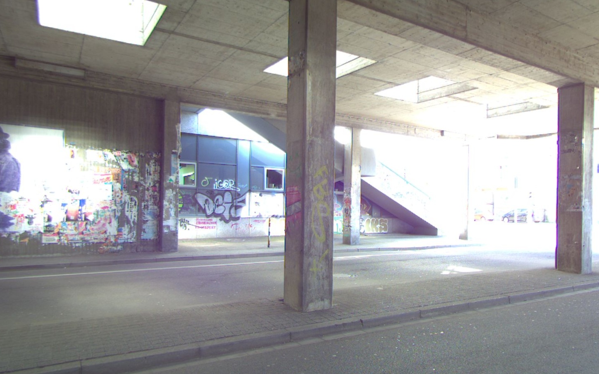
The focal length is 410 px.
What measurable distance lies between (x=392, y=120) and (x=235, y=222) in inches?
308

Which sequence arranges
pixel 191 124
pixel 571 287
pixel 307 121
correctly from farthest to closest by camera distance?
pixel 191 124 → pixel 571 287 → pixel 307 121

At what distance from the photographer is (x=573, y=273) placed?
8295 millimetres

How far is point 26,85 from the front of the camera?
10.8m

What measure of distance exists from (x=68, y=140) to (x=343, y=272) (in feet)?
27.1

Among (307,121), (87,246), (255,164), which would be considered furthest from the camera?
(255,164)

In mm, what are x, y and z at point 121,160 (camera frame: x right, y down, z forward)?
(-5153, -721, 11891)

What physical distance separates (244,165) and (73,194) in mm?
7537

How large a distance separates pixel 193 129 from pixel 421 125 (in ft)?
32.1

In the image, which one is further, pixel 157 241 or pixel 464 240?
pixel 464 240

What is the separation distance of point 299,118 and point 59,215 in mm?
8836

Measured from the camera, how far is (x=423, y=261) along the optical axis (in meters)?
10.6

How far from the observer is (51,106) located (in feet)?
36.3

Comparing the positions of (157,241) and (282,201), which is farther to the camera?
(157,241)

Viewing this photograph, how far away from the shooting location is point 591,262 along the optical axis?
1000 centimetres

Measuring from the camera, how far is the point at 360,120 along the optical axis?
1625 centimetres

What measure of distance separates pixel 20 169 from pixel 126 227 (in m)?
2.96

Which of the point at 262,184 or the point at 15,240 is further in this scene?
the point at 262,184

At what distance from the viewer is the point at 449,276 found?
298 inches

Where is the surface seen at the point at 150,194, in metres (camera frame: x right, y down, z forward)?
(-4.48, 0.24, 12.30)

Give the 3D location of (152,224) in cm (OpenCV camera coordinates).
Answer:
(-444, 108, 1228)

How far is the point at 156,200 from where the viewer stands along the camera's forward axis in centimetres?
1237

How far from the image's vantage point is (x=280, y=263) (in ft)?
18.3
